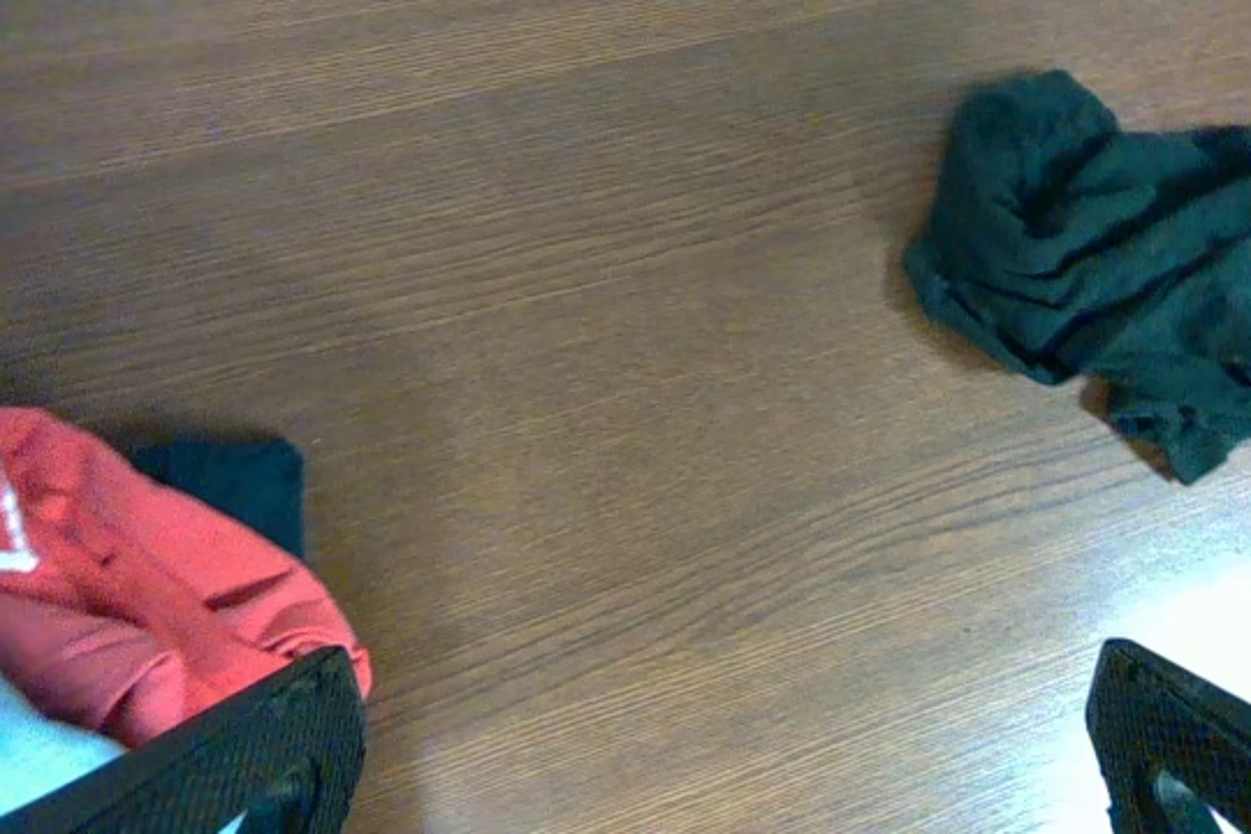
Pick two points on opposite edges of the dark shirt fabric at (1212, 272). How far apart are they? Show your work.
True span ~ 18.2 cm
Opposite edges: (1169, 463), (1245, 129)
Apparent span = sqrt((1245 - 1169)**2 + (463 - 129)**2) = 343 px
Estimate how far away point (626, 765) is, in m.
0.323
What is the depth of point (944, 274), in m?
0.364
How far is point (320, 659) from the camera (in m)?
0.087
